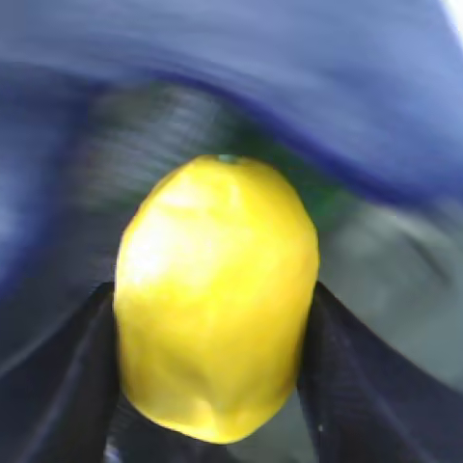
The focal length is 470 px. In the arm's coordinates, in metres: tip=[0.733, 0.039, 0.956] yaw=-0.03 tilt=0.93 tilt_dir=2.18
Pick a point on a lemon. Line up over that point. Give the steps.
Lemon: pixel (216, 272)
Spot straight below the gripper: (209, 313)
Error right in the picture ~ 0.021 m
Error up in the picture ~ 0.006 m
Picture right, in the arm's axes = (cos(yaw), sin(yaw)) = (cos(-0.03), sin(-0.03)) = (1.000, -0.030)
Picture up, in the arm's axes = (-sin(yaw), cos(yaw)) = (0.030, 1.000)
Move = error right * picture right + error up * picture up = 0.021 * (1.000, -0.030) + 0.006 * (0.030, 1.000) = (0.021, 0.005) m
New position = tip + move = (0.733, 0.039) + (0.021, 0.005) = (0.754, 0.044) m
Distance to move = sqrt(0.021**2 + 0.005**2) = 0.022 m
Lined up before moving (within 0.02 m)? 0.022 >= 0.02, so no
